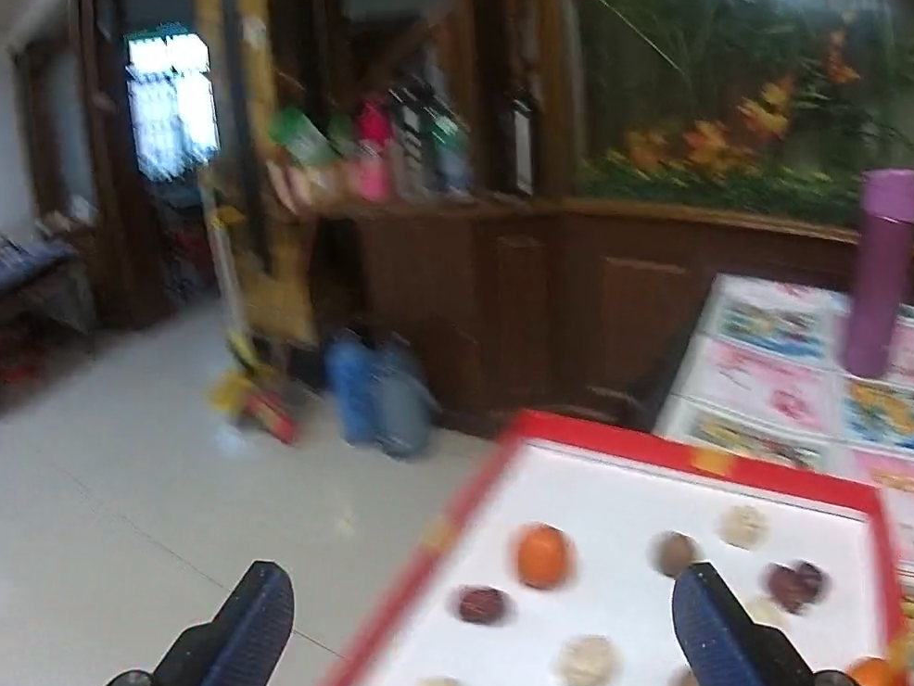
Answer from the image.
Query: If the two objects switched spots, which would shift left in the camera's view, the brown longan or the red date?
Result: the brown longan
Query: A tray lid slides in from the camera's right side. Which is hidden last: the brown longan or the red date?
Result: the red date
Query: If the red tray at (684, 452) were slid straight up to the top edge of the photo, would it still be in the right half?
Result: yes
